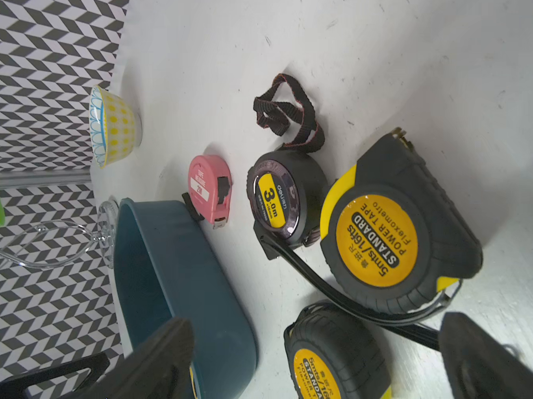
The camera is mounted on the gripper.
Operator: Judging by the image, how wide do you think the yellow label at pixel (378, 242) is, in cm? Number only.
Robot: 3.7
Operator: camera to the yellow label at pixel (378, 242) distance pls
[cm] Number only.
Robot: 12.1
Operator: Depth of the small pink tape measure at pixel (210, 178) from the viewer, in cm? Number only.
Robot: 25.0
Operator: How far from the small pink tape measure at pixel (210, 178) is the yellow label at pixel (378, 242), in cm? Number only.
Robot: 17.6
